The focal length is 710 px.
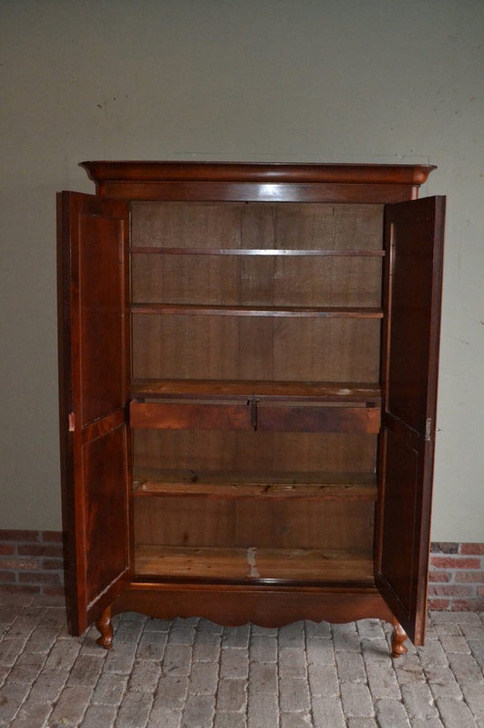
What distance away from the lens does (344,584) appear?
9.48 ft

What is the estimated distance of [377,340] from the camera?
120 inches

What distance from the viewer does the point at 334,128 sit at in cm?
296

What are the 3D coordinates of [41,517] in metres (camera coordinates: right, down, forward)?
(-0.92, 0.70, 3.24)

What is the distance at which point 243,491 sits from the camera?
2908 millimetres

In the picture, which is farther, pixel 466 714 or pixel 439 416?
pixel 439 416

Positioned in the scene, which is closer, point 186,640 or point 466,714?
point 466,714

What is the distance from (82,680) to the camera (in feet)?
8.67

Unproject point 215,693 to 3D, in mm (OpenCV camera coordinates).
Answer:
(-96, 1197, 2563)

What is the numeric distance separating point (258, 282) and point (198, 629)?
1.51 metres

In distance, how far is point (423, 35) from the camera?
2.90 meters

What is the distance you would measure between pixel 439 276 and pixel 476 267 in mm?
771

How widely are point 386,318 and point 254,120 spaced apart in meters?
1.00

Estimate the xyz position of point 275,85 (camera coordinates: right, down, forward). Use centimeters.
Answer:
(14, -116, 294)

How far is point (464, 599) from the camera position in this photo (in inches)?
126

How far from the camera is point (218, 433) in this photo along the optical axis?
10.3ft

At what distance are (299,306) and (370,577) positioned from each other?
3.83 feet

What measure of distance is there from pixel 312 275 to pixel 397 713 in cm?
171

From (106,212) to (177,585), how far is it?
4.97ft

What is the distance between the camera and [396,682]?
265 cm

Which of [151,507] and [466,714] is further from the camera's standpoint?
[151,507]
